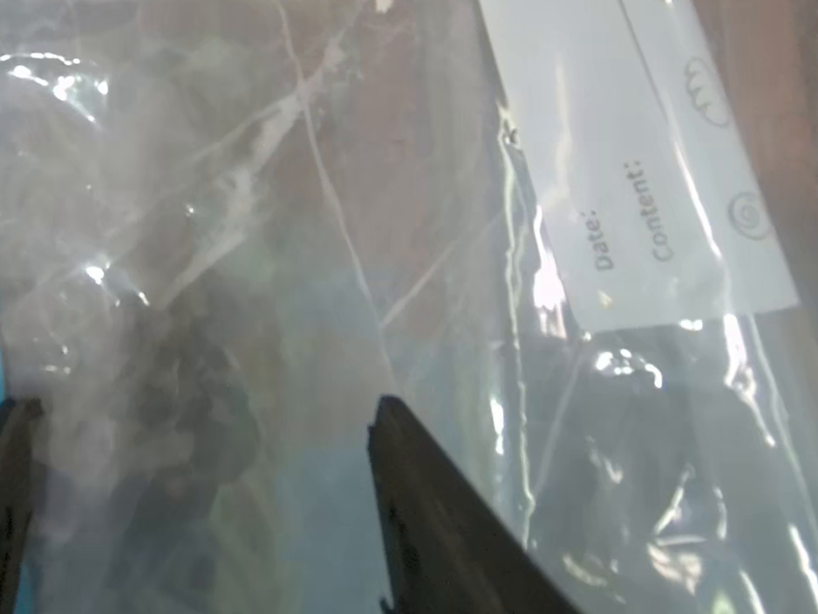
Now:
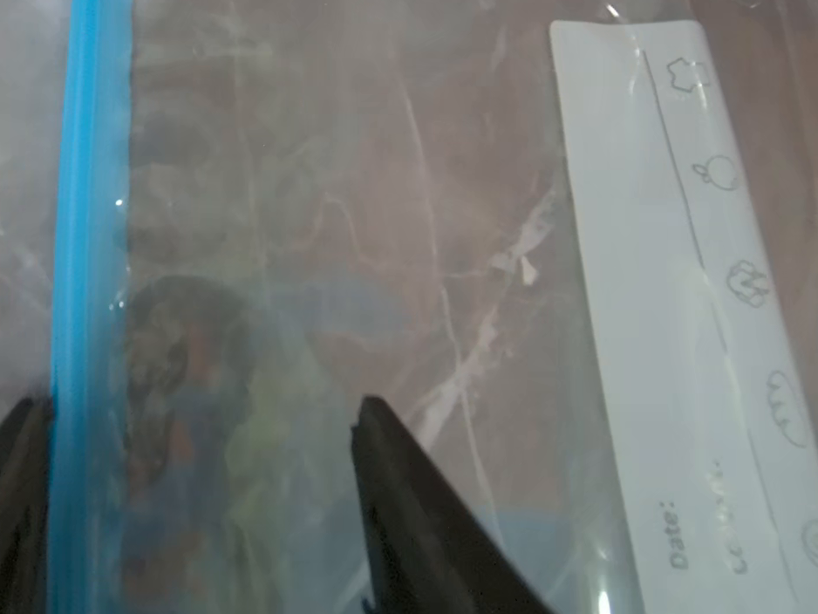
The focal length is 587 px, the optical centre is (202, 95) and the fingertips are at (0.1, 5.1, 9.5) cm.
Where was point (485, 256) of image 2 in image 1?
out of view
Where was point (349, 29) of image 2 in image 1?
out of view
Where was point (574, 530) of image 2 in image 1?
[435, 239]
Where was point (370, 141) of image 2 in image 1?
out of view
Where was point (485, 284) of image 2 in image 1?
[331, 8]
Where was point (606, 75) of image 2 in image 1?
out of view
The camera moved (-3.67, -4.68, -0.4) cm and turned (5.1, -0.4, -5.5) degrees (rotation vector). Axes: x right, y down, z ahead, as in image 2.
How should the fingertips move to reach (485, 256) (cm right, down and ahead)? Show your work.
Same point in image 1: out of view, so can't triangulate
Depth by eye ≈ 14.5 cm
Right of the camera ≈ 7.0 cm
Down from the camera ≈ 3.7 cm
From the fingertips = (right, down, depth) - fingertips = (7.0, 3.7, 14.5) - (0.1, 5.1, 9.5) = (6.9, -1.4, 5.0) cm
Between the fingers? no
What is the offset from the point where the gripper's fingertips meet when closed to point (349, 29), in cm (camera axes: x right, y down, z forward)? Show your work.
Same point in image 1: out of view, so can't triangulate
Depth by eye ≈ 14.2 cm
Right of the camera = (x - centre x) × depth / focal length = (349 - 202) × 14.2 / 587 = 3.6 cm
Down from the camera = (y - centre y) × depth / focal length = (29 - 95) × 14.2 / 587 = -1.6 cm
From the fingertips = (right, down, depth) - fingertips = (3.6, -1.6, 14.2) - (0.1, 5.1, 9.5) = (3.5, -6.7, 4.7) cm
Between the fingers? no
